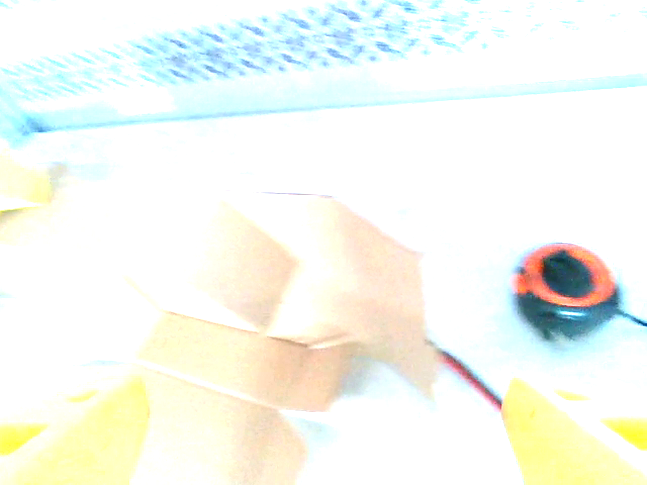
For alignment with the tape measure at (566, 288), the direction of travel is right.
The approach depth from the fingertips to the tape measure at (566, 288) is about 5.0 inches.
